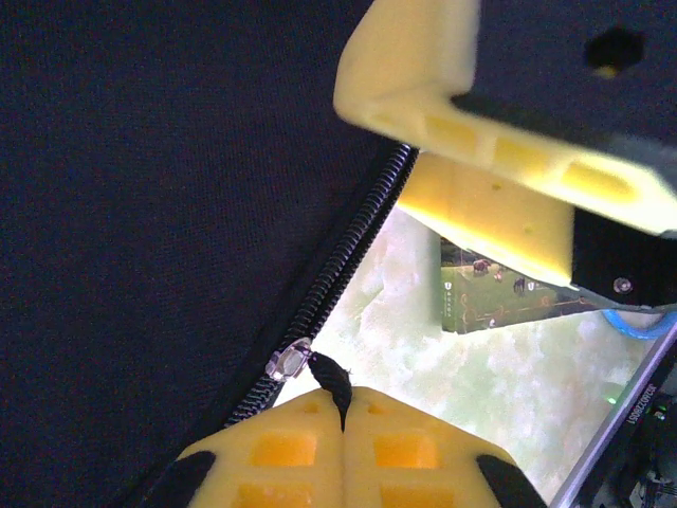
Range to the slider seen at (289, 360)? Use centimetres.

9.9 centimetres

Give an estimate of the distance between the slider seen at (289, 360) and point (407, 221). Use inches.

5.5 inches

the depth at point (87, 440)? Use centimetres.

14.3 centimetres

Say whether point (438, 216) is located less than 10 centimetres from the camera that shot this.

no

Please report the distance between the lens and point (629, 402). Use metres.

0.338 metres

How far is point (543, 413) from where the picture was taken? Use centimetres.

28.7 centimetres

